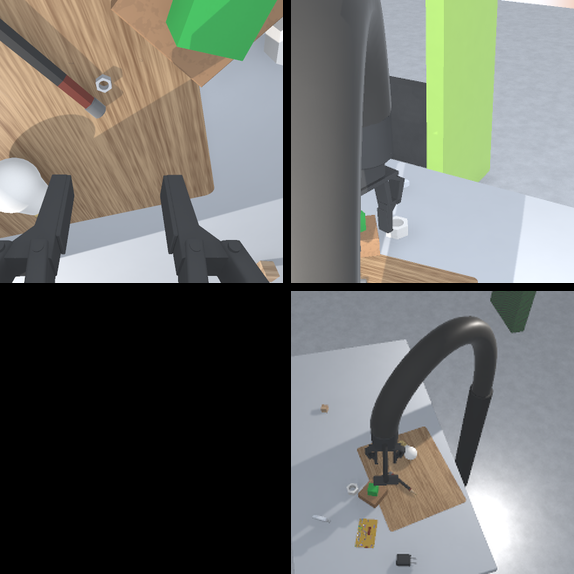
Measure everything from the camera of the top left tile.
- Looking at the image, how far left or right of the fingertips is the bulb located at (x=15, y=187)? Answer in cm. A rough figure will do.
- Left by 7 centimetres
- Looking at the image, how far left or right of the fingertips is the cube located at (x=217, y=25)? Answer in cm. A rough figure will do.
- Right by 4 centimetres
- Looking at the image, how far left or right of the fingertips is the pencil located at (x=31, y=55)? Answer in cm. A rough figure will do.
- Left by 5 centimetres
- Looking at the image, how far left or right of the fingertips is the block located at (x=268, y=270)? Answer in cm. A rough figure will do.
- Right by 21 centimetres
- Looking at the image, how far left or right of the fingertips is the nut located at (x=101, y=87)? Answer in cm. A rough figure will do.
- Left by 1 centimetre
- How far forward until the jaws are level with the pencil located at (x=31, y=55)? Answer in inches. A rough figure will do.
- Roughly 2 inches
